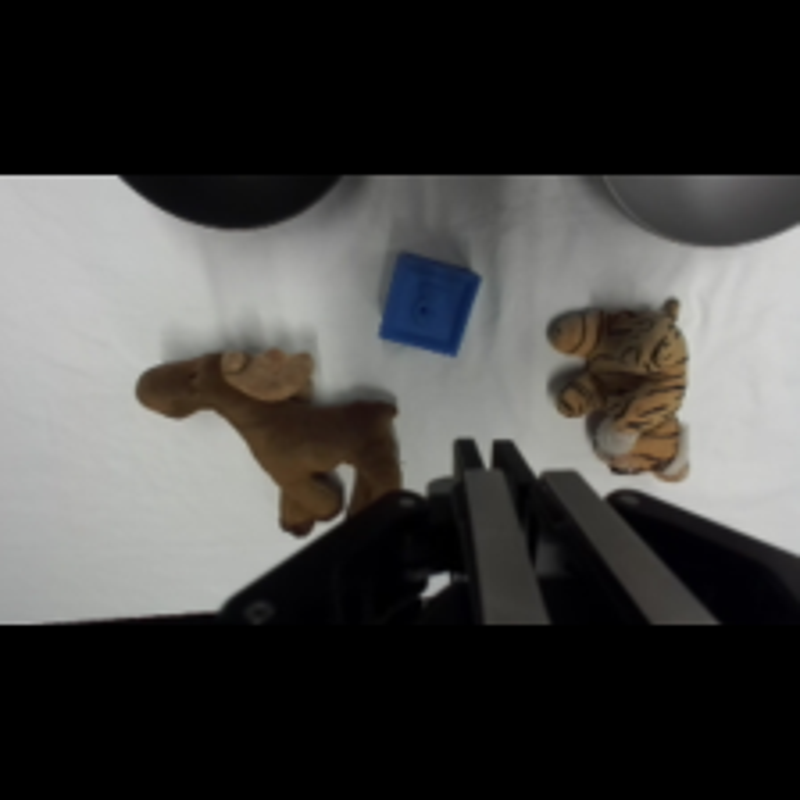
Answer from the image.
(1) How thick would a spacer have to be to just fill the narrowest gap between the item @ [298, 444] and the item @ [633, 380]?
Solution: 125mm.
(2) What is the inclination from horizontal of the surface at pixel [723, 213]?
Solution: 54 degrees.
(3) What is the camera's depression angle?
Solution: 70 degrees.
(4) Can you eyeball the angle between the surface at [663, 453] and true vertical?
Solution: 86 degrees.
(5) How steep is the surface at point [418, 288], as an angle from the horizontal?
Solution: 4 degrees.
